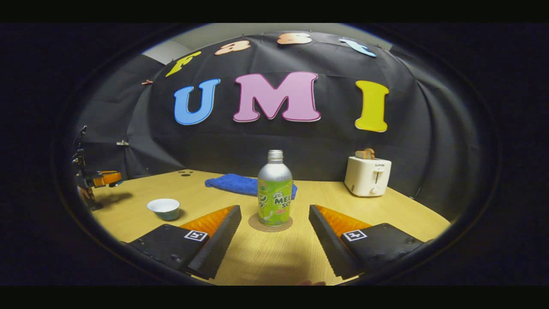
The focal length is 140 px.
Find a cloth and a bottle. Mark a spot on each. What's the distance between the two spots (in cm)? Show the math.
Cloth: pixel (231, 183), depth ≈ 49.7 cm
Bottle: pixel (275, 180), depth ≈ 23.3 cm
Offset in the image plane ≈ 17.8 cm
Depth offset = 49.7 − 23.3 = 26.4 cm
Straight-line distance = √(offset in the image plane² + depth offset²) = √(17.8² + 26.4²) = 31.8 cm
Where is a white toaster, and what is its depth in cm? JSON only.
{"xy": [369, 171], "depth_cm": 37.2}
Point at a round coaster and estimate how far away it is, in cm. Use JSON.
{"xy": [254, 222], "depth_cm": 27.1}
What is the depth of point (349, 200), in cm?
39.4
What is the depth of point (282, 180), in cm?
23.5
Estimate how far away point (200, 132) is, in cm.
60.1
